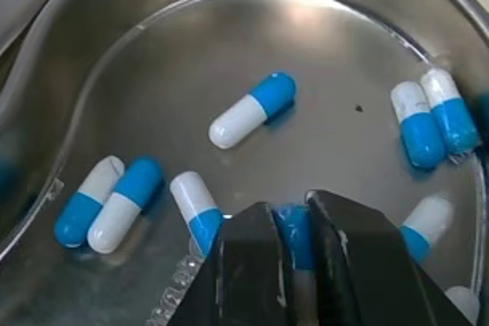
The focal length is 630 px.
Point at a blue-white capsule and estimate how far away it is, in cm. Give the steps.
Pixel: (273, 95)
Edges: (211, 141), (292, 80)
Size in pixels = sqrt((292 - 211)**2 + (141 - 80)**2) = 101 px
Actual size ~ 2.3 cm
Distance = focal length * actual size / size in pixels = 630 * 2.3 / 101 = 14.3 cm
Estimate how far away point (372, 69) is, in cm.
14.6
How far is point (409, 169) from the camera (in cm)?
13.6
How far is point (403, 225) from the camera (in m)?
0.128
